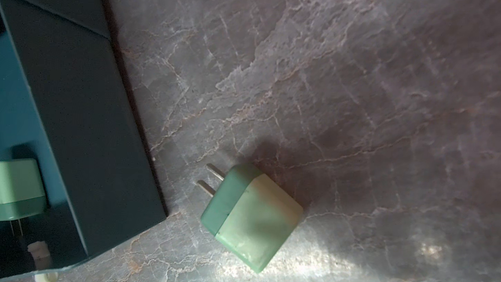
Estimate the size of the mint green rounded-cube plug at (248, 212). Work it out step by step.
Physical span: about 4.4 cm
Opposite edges: (218, 187), (283, 242)
Apparent span = sqrt((283 - 218)^2 + (242 - 187)^2) = 85 px
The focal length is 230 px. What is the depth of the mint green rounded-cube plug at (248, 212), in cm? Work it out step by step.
Depth = focal length * physical span / apparent span = 230 * 4.4 / 85 = 11.9 cm
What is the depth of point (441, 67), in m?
0.11
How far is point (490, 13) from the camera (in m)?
0.10
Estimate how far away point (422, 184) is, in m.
0.12
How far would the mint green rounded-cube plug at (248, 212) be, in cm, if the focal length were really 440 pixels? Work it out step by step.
Depth = focal length * physical span / apparent span = 440 * 4.4 / 85 = 22.8 cm
